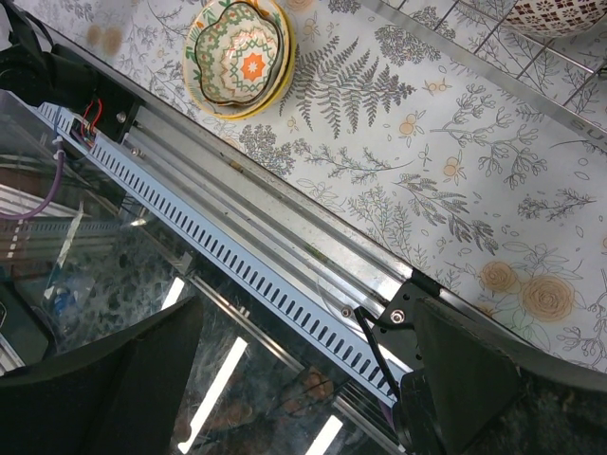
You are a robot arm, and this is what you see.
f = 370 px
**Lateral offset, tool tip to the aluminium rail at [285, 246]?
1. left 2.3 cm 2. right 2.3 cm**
1

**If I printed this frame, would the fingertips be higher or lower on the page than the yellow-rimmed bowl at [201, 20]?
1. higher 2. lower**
2

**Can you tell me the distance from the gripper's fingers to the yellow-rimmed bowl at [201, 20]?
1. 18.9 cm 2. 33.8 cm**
2

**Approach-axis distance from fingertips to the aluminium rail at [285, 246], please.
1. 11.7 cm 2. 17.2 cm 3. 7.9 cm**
2

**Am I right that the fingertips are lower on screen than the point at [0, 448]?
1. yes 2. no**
2

